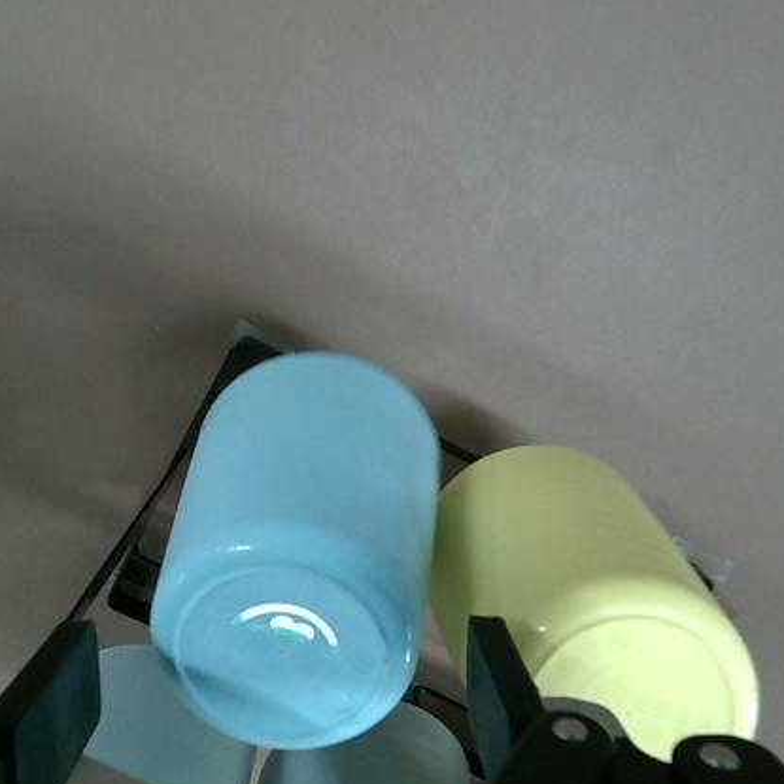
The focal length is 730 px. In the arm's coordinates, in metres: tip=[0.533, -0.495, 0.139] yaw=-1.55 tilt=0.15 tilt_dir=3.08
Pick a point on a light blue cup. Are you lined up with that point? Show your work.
Light blue cup: pixel (289, 603)
Going straight down, the gripper lands at: (284, 642)
Offset right in the image ≈ 0.001 m
Offset up in the image ≈ 0.014 m
Image right, in the arm's axes = (cos(yaw), sin(yaw)) = (cos(-1.55), sin(-1.55)) = (0.021, -1.000)
Image up, in the arm's axes = (-sin(yaw), cos(yaw)) = (1.000, 0.021)
Move = offset right × image right + offset up × image up = 0.001 × (0.021, -1.000) + 0.014 × (1.000, 0.021) = (0.014, -0.001) m
Goal = tip + move = (0.533, -0.495) + (0.014, -0.001) = (0.547, -0.496) m
Distance to move = √(0.014² + (-0.001)²) = 0.014 m
Lined up (within 0.02 m)? 0.014 < 0.02, so yes
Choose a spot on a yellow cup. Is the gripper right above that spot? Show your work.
Yellow cup: pixel (548, 545)
Going straight down, the gripper lands at: (284, 642)
Offset right in the image ≈ 0.065 m
Offset up in the image ≈ 0.010 m
Image right, in the arm's axes = (cos(yaw), sin(yaw)) = (cos(-1.55), sin(-1.55)) = (0.021, -1.000)
Image up, in the arm's axes = (-sin(yaw), cos(yaw)) = (1.000, 0.021)
Move = offset right × image right + offset up × image up = 0.065 × (0.021, -1.000) + 0.010 × (1.000, 0.021) = (0.011, -0.065) m
Goal = tip + move = (0.533, -0.495) + (0.011, -0.065) = (0.544, -0.560) m
Distance to move = √(0.011² + (-0.065)²) = 0.066 m
Lined up (within 0.02 m)? 0.066 ≥ 0.02, so no
